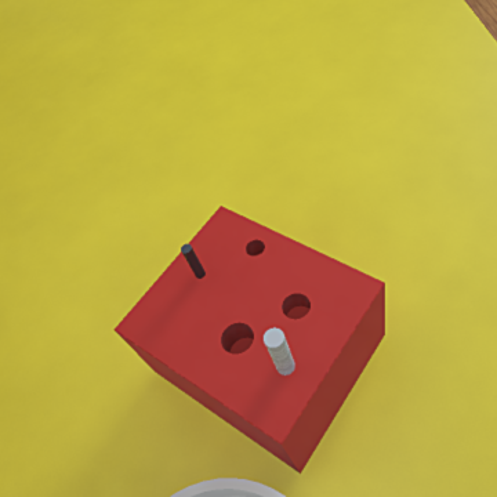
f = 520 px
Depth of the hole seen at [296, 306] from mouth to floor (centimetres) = 1.3
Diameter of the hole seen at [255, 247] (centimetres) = 1.0
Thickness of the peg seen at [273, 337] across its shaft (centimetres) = 0.8
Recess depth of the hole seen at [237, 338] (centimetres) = 1.7
